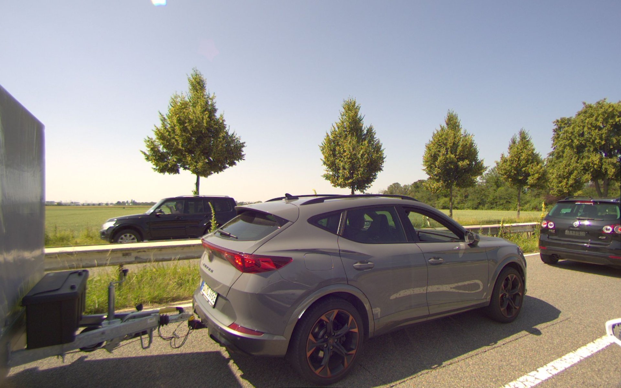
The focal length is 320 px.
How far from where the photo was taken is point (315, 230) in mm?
2804

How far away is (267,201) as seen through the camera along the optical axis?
310 cm

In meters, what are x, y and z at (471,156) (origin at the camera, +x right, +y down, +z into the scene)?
(15.73, -3.74, 31.52)

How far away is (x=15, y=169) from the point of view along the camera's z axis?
229 cm

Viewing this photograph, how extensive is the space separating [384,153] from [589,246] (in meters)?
19.3

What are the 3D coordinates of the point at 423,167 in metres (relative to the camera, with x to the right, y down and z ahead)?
(11.70, -2.95, 33.75)

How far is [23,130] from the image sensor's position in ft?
8.05

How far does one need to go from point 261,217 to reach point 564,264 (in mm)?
7843

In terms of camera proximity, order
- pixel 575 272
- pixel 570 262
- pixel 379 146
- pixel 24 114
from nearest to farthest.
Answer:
1. pixel 24 114
2. pixel 575 272
3. pixel 570 262
4. pixel 379 146

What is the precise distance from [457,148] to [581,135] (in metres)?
32.7

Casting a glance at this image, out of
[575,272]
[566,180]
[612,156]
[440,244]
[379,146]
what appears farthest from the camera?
[612,156]

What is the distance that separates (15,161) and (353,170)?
2209 cm

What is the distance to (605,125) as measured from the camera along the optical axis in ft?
150

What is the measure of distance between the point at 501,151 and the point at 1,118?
1766 inches

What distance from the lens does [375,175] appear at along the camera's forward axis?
25734 millimetres

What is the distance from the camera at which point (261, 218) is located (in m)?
2.86

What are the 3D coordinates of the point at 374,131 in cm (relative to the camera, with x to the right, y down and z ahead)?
(496, -506, 2569)

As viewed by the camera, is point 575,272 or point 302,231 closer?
point 302,231

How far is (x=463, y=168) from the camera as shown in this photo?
31.9 metres

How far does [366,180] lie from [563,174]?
35.9m

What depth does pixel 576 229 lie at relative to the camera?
6.85 m

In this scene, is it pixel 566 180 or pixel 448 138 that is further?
pixel 566 180
